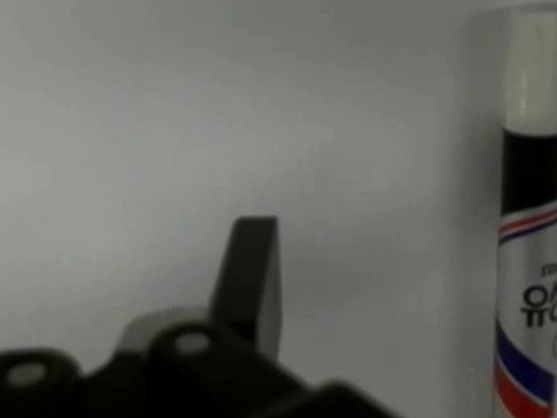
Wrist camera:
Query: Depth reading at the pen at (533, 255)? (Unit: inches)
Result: 8.6 inches
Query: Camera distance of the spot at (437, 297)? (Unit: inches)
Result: 9.3 inches
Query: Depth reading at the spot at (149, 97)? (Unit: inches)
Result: 8.9 inches
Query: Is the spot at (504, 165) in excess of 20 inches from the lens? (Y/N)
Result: N
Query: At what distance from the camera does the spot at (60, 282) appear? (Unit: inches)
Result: 9.6 inches
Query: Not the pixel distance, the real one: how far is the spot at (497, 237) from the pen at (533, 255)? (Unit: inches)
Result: 0.5 inches
